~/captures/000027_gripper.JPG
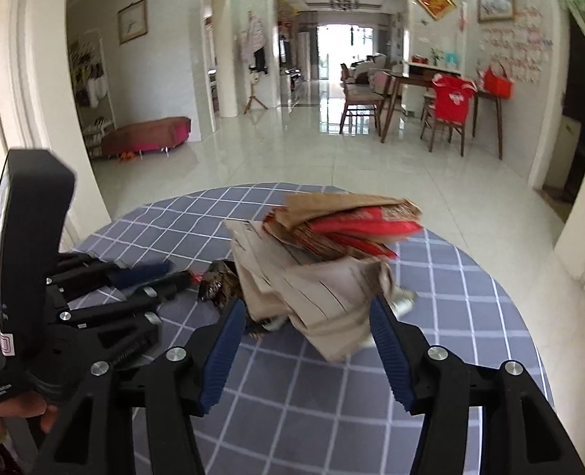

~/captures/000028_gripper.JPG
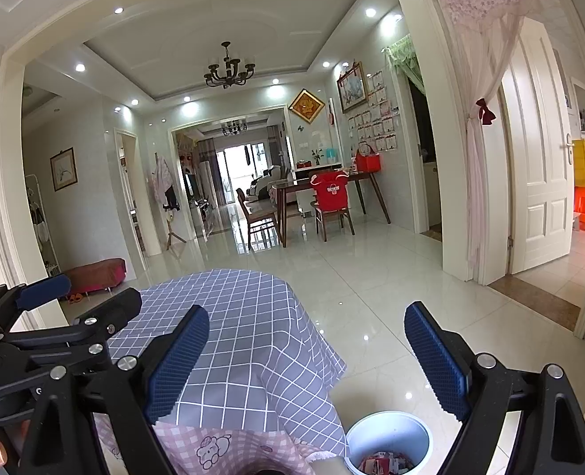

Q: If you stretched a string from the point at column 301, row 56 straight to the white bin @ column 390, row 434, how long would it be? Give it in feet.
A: 14.5 ft
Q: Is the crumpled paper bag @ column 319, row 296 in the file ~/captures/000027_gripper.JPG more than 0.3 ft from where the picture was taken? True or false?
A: True
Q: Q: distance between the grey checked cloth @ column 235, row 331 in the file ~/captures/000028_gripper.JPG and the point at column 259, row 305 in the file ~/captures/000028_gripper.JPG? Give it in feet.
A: 0.3 ft
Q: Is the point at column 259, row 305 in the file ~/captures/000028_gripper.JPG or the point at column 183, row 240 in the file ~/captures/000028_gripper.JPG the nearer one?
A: The point at column 259, row 305 in the file ~/captures/000028_gripper.JPG
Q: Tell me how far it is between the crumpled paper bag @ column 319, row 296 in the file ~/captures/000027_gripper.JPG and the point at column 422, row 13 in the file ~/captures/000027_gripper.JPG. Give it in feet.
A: 15.3 ft
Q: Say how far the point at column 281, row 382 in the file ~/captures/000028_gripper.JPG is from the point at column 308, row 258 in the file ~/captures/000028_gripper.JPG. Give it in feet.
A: 8.0 ft
